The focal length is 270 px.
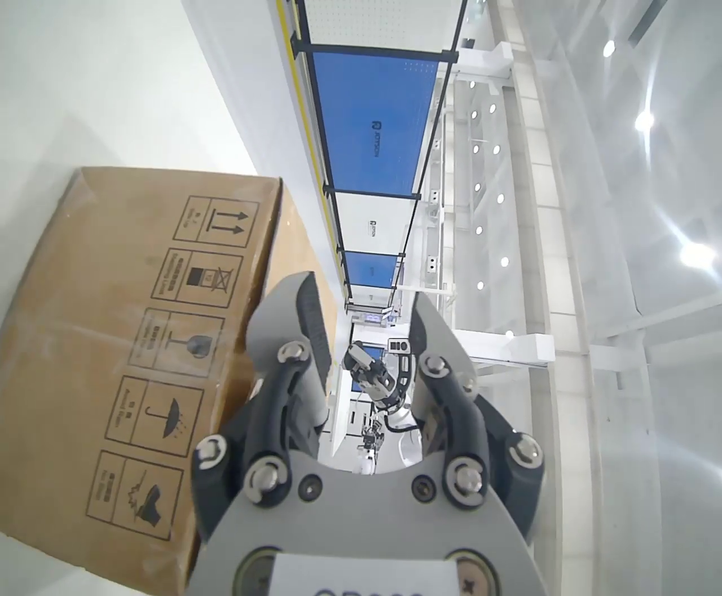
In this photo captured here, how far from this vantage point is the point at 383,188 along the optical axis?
3.04 meters

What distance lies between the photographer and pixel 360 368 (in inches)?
19.54

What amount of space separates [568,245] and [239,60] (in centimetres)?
586.1

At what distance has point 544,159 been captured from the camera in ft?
17.30

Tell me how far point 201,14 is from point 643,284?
222.76 inches

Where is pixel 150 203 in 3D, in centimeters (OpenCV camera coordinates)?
(-14.4, -6.3, 17.1)

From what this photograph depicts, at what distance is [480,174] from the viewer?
22.289ft

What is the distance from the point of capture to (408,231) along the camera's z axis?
3.69m

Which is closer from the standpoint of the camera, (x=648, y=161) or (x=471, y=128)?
(x=648, y=161)

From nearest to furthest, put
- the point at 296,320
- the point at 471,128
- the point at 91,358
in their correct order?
the point at 296,320
the point at 91,358
the point at 471,128

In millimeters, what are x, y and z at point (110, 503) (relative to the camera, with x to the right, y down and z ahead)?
(-127, 101, 121)

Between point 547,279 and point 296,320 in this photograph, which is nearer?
point 296,320

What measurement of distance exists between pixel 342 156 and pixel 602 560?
23.284 feet

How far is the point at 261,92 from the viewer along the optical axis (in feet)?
5.08

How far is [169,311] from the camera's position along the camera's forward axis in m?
0.15

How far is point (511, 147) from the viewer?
5992mm

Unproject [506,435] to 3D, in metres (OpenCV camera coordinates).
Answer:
(0.037, 0.037, 0.071)

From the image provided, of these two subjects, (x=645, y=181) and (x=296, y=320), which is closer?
(x=296, y=320)

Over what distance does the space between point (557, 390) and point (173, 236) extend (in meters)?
5.78

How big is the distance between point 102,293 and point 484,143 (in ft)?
26.87

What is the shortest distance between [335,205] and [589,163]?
463.8cm

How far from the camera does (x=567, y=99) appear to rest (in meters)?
4.81

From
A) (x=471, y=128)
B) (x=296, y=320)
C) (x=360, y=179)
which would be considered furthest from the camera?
(x=471, y=128)
